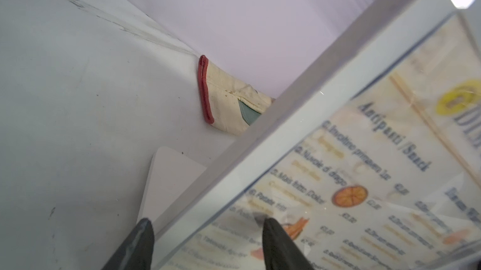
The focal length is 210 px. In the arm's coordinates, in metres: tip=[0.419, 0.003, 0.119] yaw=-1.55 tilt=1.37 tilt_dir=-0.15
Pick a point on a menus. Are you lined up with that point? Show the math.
Menus: at (387, 179)
Going straight down, the gripper lands at: (211, 229)
Gap right in the picture ≈ 0.041 m
Gap up in the picture ≈ 0.009 m
Picture right, in the arm's axes = (cos(yaw), sin(yaw)) = (cos(-1.55), sin(-1.55)) = (0.021, -1.000)
Picture up, in the arm's axes = (-sin(yaw), cos(yaw)) = (1.000, 0.021)
Move = gap right × picture right + gap up × picture up = 0.041 × (0.021, -1.000) + 0.009 × (1.000, 0.021) = (0.010, -0.041) m
New position = tip + move = (0.419, 0.003) + (0.010, -0.041) = (0.429, -0.038) m
Distance to move = √(0.010² + (-0.041)²) = 0.042 m
Lined up (within 0.02 m)? 0.042 ≥ 0.02, so no
